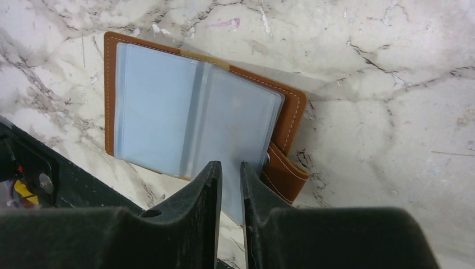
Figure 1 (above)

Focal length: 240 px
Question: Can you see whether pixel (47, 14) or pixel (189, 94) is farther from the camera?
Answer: pixel (47, 14)

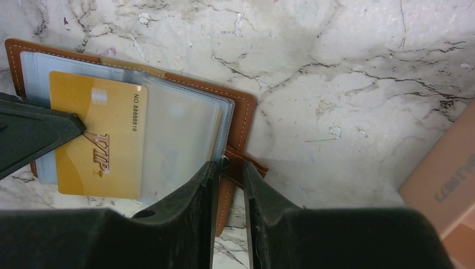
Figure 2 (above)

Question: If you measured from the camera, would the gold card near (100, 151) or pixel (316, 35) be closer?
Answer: pixel (316, 35)

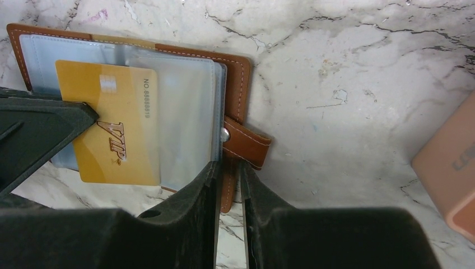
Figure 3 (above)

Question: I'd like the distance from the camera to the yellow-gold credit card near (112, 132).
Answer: 0.154 m

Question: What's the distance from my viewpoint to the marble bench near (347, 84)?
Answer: 0.118 m

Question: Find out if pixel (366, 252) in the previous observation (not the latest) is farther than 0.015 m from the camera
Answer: yes

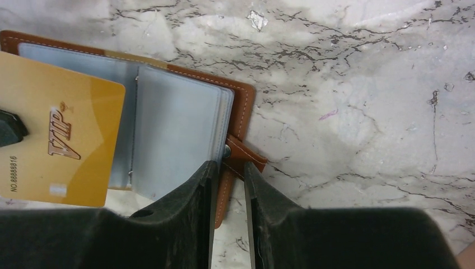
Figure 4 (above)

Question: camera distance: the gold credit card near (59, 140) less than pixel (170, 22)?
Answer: yes

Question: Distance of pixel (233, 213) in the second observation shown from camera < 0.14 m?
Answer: no

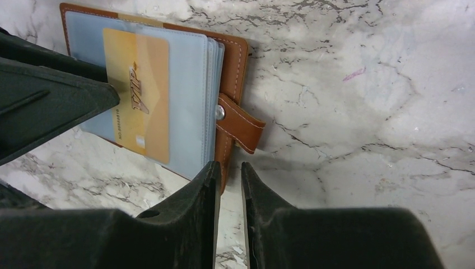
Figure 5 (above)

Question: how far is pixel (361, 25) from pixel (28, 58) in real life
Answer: 0.197 m

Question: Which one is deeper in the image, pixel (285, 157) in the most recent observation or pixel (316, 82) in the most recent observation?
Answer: pixel (285, 157) in the most recent observation

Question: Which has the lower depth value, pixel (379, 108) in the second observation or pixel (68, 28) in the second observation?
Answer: pixel (379, 108) in the second observation

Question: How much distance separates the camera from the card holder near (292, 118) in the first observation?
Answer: 0.144 m

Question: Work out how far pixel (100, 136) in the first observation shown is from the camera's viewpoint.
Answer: 0.255 m

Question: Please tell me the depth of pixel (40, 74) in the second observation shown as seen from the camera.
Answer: 0.148 m

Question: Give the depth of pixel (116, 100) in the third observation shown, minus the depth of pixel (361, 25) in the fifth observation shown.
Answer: 0.034 m

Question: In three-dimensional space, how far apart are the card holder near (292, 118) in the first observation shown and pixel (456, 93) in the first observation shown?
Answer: 0.080 m

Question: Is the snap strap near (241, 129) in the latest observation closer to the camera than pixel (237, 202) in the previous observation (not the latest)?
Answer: yes

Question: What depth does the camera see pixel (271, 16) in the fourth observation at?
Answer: 0.131 m

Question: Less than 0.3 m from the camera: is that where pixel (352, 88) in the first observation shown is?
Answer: yes

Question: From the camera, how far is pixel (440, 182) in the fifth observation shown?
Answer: 0.117 m

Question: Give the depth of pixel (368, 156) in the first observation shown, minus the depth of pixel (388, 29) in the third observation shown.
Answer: 0.037 m

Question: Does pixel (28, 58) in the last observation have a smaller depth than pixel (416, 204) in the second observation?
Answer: no

